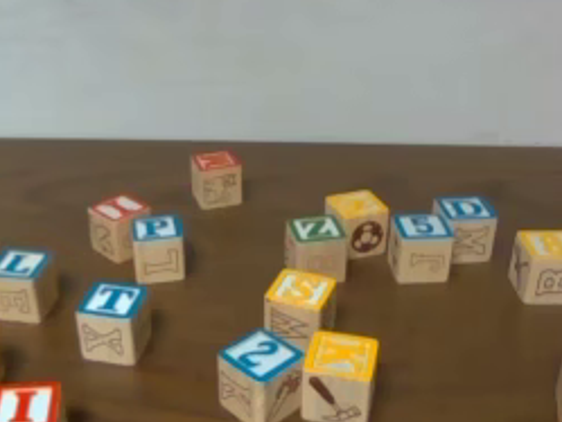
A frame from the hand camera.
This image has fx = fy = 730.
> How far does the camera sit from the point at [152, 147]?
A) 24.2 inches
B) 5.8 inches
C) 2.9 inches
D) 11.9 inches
A)
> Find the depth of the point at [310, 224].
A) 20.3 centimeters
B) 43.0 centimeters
B)
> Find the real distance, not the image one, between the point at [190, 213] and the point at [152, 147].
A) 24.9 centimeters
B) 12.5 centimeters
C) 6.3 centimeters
B)
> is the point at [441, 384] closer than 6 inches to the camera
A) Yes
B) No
B)
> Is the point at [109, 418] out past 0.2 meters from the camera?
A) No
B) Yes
B)
